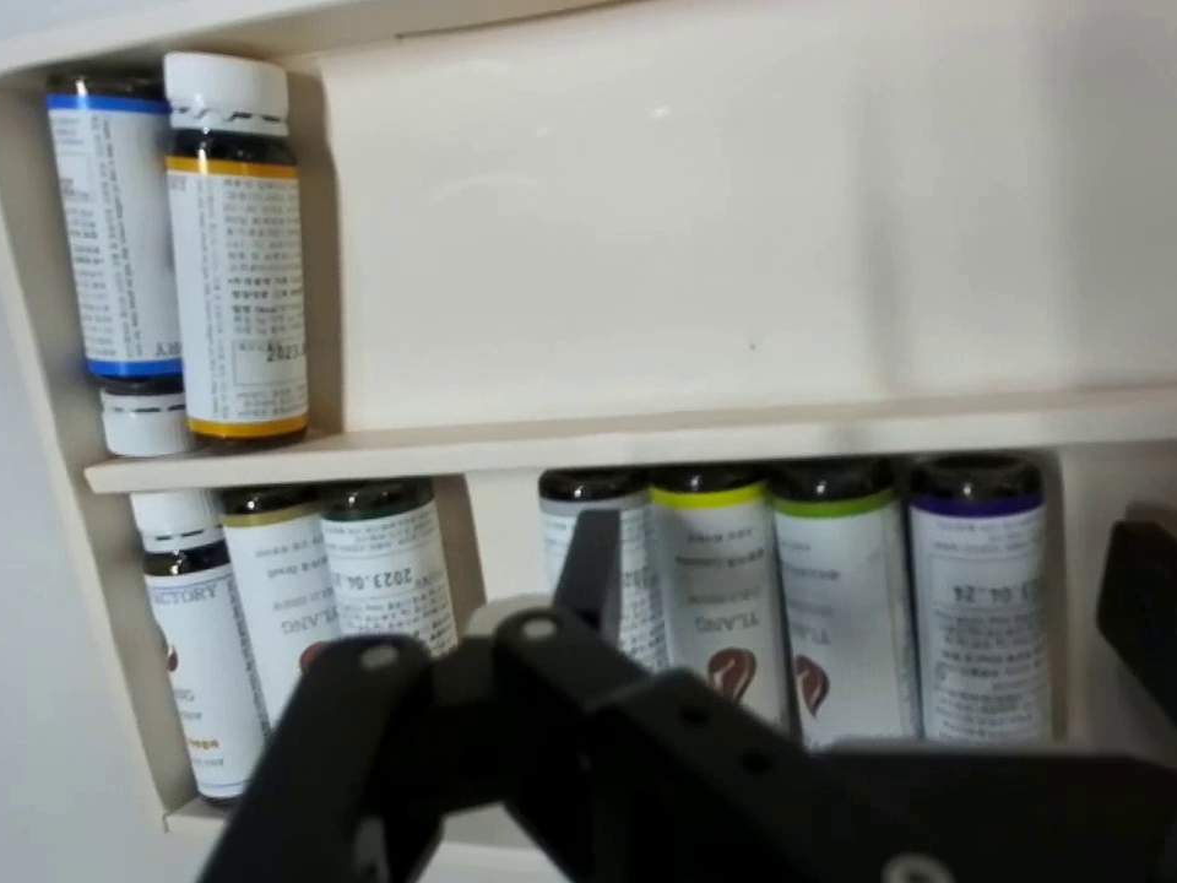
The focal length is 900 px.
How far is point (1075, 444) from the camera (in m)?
0.17
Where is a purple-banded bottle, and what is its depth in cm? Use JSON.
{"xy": [978, 602], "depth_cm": 16.5}
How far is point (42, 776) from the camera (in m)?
0.27
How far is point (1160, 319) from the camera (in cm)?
16.6
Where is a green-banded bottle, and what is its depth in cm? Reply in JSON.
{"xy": [847, 602], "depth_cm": 17.1}
